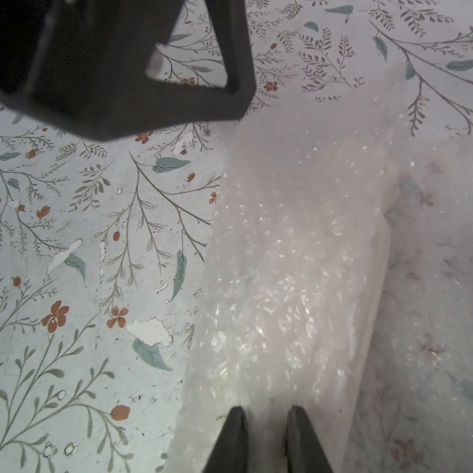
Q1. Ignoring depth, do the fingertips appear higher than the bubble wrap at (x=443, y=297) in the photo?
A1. No

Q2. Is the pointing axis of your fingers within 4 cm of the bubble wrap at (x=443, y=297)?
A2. No

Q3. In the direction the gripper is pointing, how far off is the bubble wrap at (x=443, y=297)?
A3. 79 mm

